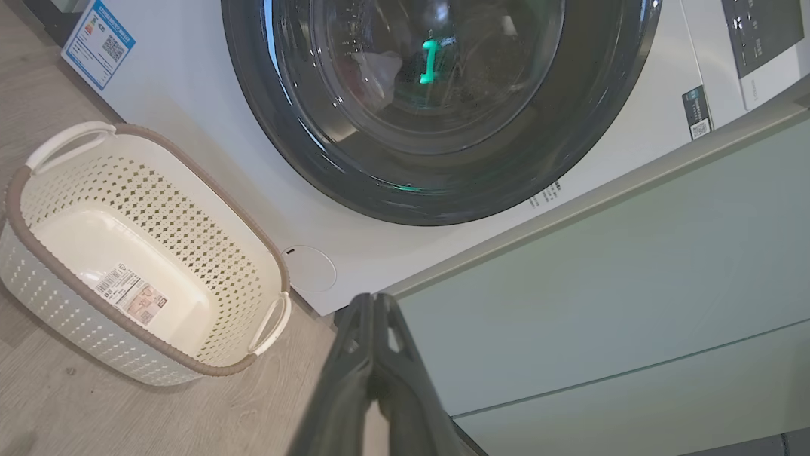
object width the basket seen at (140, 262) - 11.6 inches
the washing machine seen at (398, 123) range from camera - 20.1 inches
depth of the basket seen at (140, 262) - 20.6 inches
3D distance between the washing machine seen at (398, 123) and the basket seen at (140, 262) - 16.3 inches
